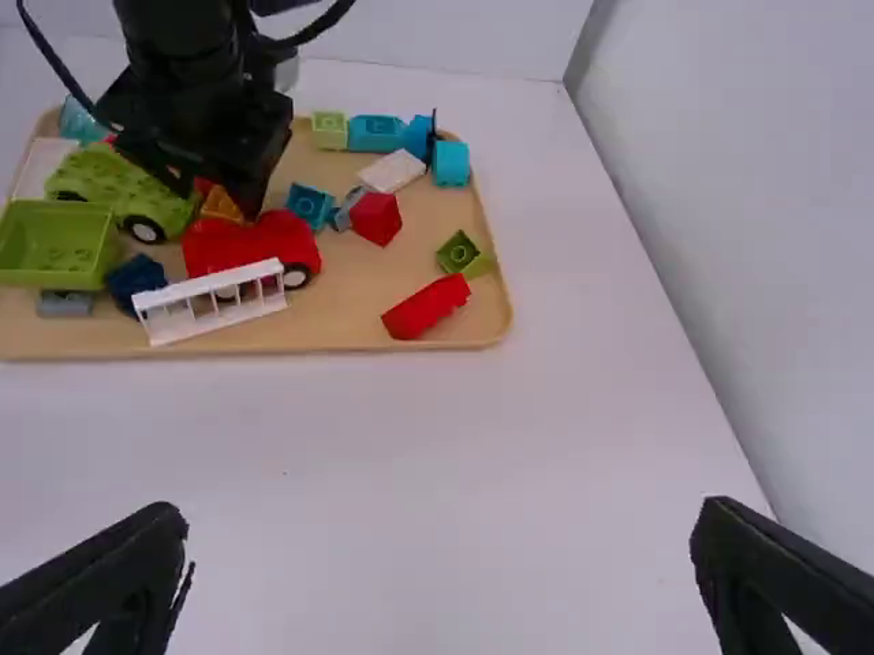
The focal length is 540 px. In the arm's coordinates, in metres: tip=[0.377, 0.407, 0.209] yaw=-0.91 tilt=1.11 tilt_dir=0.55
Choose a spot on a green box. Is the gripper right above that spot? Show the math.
Green box: pixel (56, 247)
Going straight down, the gripper lands: below the image
Gap right in the image ≈ -0.226 m
Gap up in the image ≈ 0.242 m
Image right, in the arm's axes = (cos(yaw), sin(yaw)) = (cos(-0.91), sin(-0.91)) = (0.614, -0.790)
Image up, in the arm's axes = (-sin(yaw), cos(yaw)) = (0.790, 0.614)
Move = gap right * image right + gap up * image up = -0.226 * (0.614, -0.790) + 0.242 * (0.790, 0.614) = (0.052, 0.327) m
New position = tip + move = (0.377, 0.407) + (0.052, 0.327) = (0.429, 0.734) m
Length of the move = sqrt(0.052^2 + 0.327^2) = 0.331 m
Lined up (within 0.02 m)? 0.331 >= 0.02, so no
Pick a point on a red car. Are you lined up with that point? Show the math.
Red car: pixel (243, 250)
Going straight down, the gripper lands: below the image
Gap right in the image ≈ -0.102 m
Gap up in the image ≈ 0.257 m
Image right, in the arm's axes = (cos(yaw), sin(yaw)) = (cos(-0.91), sin(-0.91)) = (0.614, -0.790)
Image up, in the arm's axes = (-sin(yaw), cos(yaw)) = (0.790, 0.614)
Move = gap right * image right + gap up * image up = -0.102 * (0.614, -0.790) + 0.257 * (0.790, 0.614) = (0.140, 0.238) m
New position = tip + move = (0.377, 0.407) + (0.140, 0.238) = (0.517, 0.645) m
Length of the move = sqrt(0.140^2 + 0.238^2) = 0.276 m
Lined up (within 0.02 m)? 0.276 >= 0.02, so no
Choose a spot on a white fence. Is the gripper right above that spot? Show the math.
White fence: pixel (212, 302)
Going straight down, the gripper lands: below the image
Gap right in the image ≈ -0.114 m
Gap up in the image ≈ 0.210 m
Image right, in the arm's axes = (cos(yaw), sin(yaw)) = (cos(-0.91), sin(-0.91)) = (0.614, -0.790)
Image up, in the arm's axes = (-sin(yaw), cos(yaw)) = (0.790, 0.614)
Move = gap right * image right + gap up * image up = -0.114 * (0.614, -0.790) + 0.210 * (0.790, 0.614) = (0.096, 0.219) m
New position = tip + move = (0.377, 0.407) + (0.096, 0.219) = (0.473, 0.626) m
Length of the move = sqrt(0.096^2 + 0.219^2) = 0.239 m
Lined up (within 0.02 m)? 0.239 >= 0.02, so no
